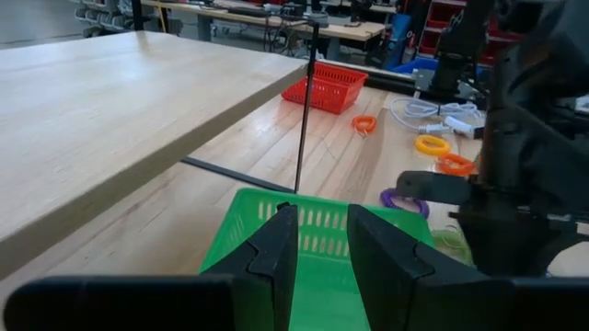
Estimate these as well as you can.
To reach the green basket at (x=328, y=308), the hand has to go right.
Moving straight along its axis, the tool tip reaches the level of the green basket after 8 cm.
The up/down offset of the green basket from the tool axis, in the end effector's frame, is 13 cm down.
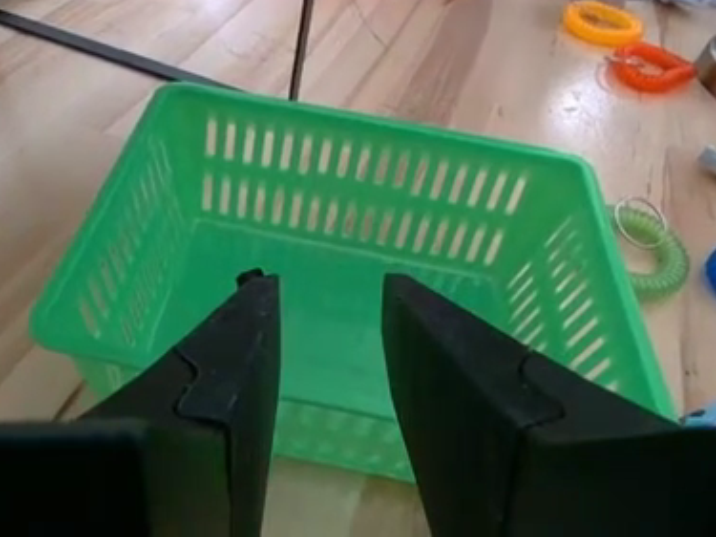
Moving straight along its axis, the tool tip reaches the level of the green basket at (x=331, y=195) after 13 cm.
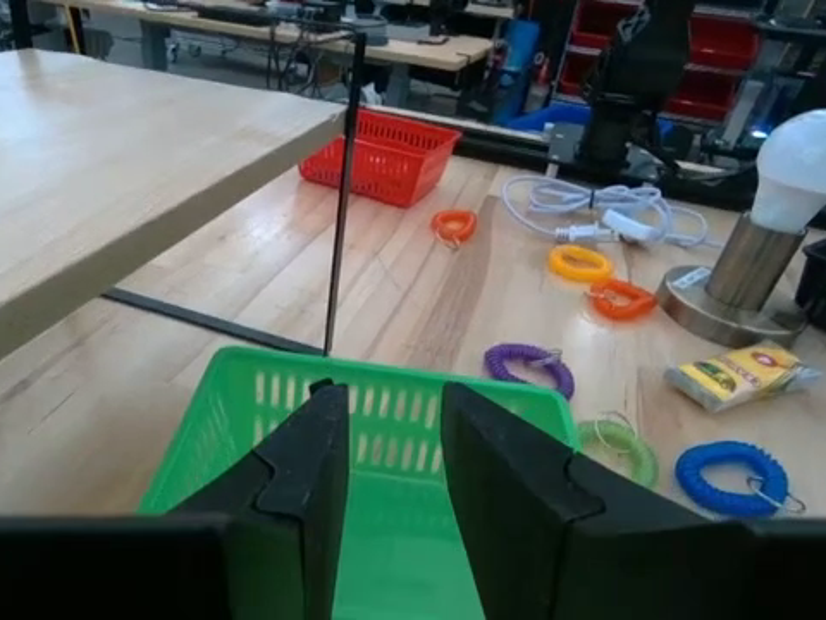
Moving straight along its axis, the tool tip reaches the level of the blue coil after 16 cm.
